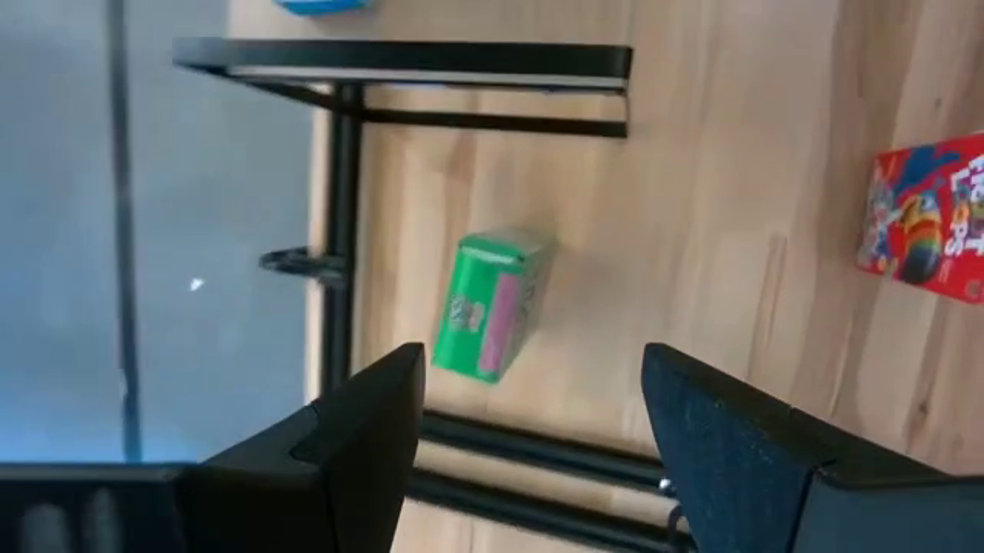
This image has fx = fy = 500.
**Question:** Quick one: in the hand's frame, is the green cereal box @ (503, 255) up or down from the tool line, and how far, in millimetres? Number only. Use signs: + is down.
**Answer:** 20

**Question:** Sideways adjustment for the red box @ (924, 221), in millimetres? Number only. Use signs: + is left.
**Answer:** -206

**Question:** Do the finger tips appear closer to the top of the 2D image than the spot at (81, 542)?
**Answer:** yes

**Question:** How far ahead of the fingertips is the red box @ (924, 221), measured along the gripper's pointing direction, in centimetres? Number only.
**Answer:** 14.8

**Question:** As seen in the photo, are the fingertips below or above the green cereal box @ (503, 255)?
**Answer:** below

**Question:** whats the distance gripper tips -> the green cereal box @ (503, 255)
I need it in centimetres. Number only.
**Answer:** 15.0

